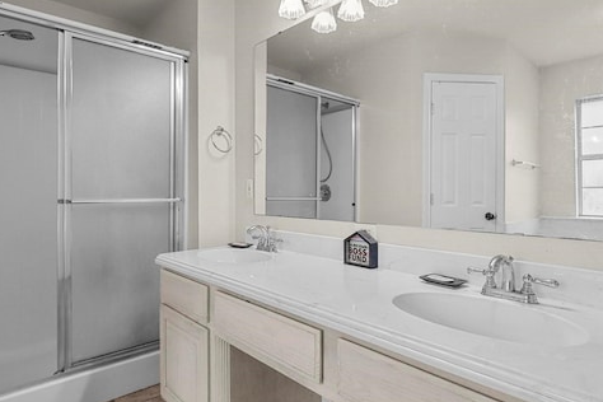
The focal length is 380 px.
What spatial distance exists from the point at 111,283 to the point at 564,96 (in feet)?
7.55

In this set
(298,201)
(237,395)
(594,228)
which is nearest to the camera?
(594,228)

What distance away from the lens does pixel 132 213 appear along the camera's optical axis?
2.23 metres

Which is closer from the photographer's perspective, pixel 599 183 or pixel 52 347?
pixel 599 183

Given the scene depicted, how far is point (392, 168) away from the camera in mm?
1488

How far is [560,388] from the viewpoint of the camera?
0.60 m

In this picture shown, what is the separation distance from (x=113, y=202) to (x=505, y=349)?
6.53ft

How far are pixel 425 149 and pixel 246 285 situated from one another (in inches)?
31.4

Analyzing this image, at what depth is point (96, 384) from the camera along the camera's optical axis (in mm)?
2027

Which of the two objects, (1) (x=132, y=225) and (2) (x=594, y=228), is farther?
(1) (x=132, y=225)

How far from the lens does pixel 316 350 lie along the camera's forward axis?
1.03m

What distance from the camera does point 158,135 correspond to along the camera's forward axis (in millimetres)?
2263

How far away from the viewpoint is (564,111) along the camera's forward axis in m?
1.09

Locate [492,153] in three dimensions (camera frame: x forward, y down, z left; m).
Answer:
(1.23, -0.16, -0.62)

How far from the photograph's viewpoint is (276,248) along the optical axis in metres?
1.93

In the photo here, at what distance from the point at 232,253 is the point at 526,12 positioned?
1579 millimetres

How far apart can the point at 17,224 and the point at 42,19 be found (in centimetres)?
112

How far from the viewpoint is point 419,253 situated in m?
1.37

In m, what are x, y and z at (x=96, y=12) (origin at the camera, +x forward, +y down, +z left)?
(2.61, -1.34, 1.45)

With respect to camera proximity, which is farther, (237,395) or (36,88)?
(36,88)

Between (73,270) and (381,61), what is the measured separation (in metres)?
1.89

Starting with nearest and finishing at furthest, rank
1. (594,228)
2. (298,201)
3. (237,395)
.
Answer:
(594,228)
(237,395)
(298,201)

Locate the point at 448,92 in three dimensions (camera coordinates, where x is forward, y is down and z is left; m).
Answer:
(1.32, -0.38, -0.52)
